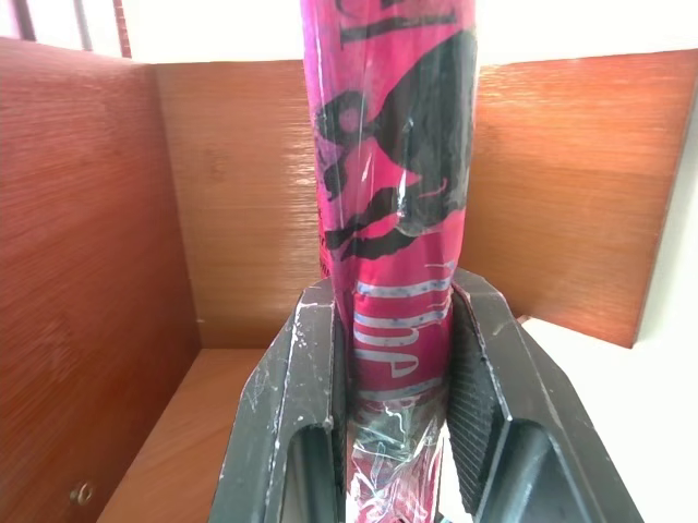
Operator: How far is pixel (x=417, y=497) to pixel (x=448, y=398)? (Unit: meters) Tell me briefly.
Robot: Estimated: 0.028 metres.
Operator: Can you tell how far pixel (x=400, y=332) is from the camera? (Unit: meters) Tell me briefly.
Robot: It's roughly 0.070 metres from the lens.
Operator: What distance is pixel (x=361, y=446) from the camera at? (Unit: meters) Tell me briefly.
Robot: It's 0.085 metres away.
